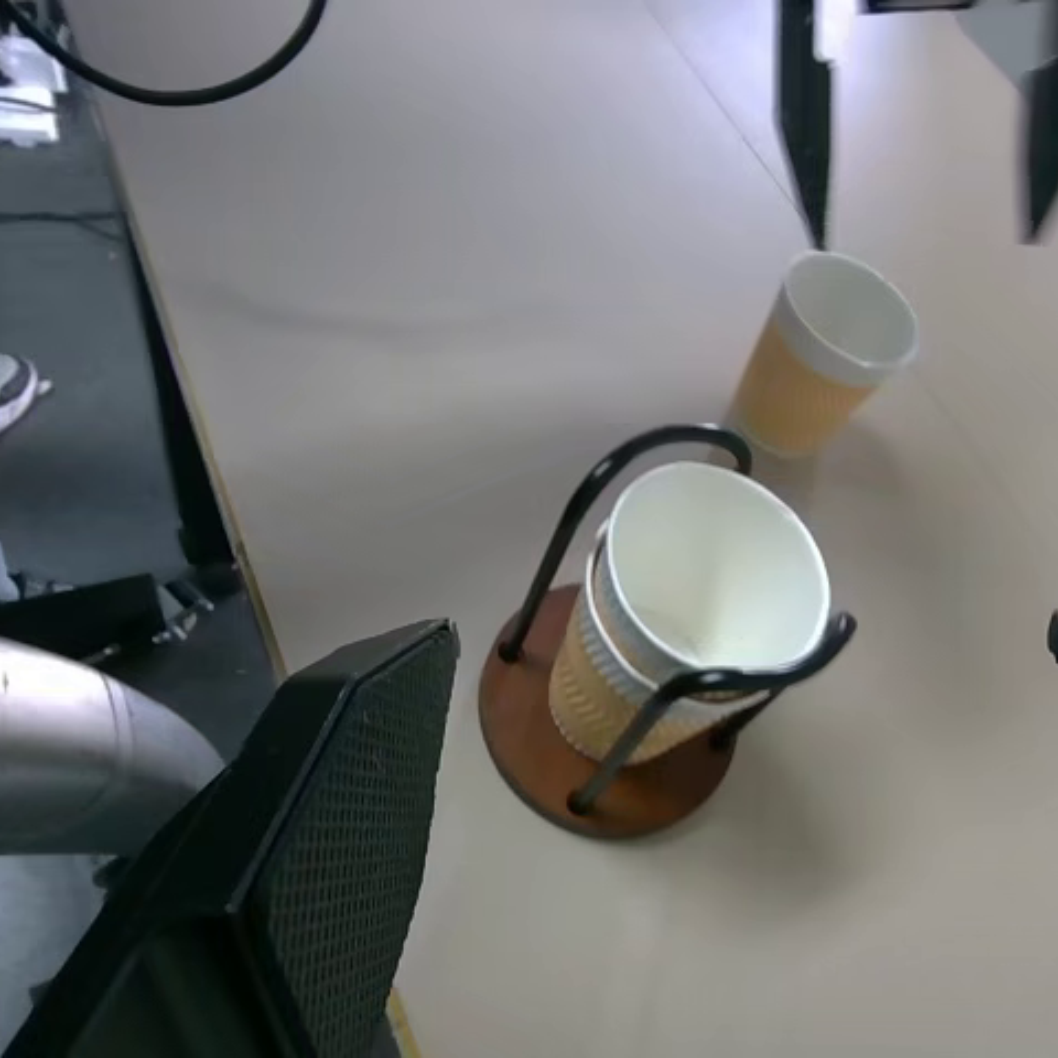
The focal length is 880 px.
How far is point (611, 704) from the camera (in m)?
0.28
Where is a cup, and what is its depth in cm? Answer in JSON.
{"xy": [832, 303], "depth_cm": 43.3}
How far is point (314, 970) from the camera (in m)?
0.06
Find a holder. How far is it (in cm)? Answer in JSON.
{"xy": [596, 799], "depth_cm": 32.2}
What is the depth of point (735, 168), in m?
0.59
